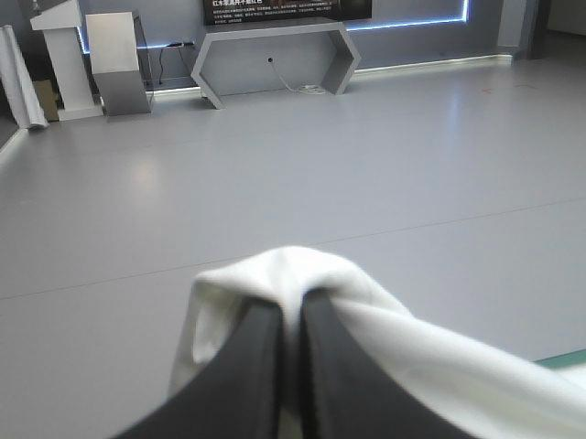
By my estimate, point (198, 404) is 2.6 inches from the camera.
The distance between the lens and point (223, 396) is 2.7 inches.
The distance from point (223, 396) to point (204, 379) is 0.3 inches.
The 3D distance between point (198, 404) and point (241, 419) comes to 0.3 inches.
The distance between the lens and point (251, 383) is 2.9 inches.
The distance from the camera to point (204, 379) is 3.0 inches.
The estimated depth of point (241, 419) from the camera is 2.4 inches.
